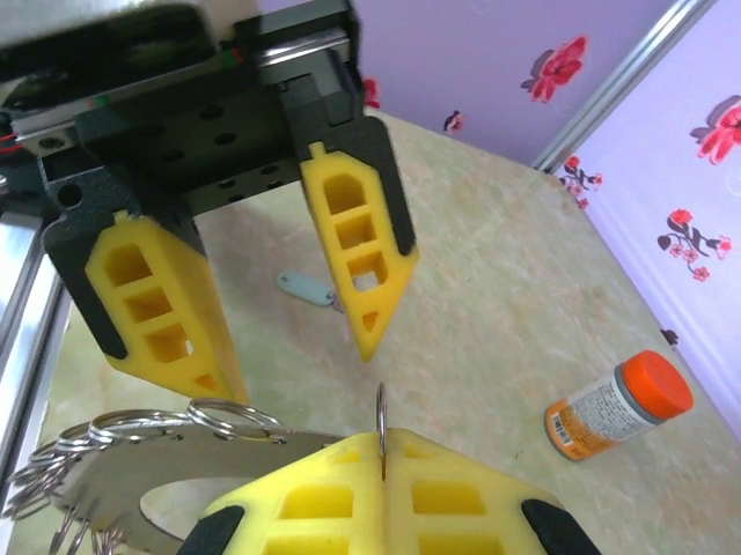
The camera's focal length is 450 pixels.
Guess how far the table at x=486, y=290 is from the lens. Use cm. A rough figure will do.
About 50 centimeters from the camera.
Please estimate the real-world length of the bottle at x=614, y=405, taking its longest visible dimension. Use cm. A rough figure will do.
I'd guess 12 centimeters.
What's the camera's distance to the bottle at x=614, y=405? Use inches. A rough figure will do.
About 14 inches.
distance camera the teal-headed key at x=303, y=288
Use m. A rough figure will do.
That's 0.38 meters.
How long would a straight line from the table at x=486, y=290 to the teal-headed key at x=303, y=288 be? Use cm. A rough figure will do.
Somewhere around 22 centimeters.
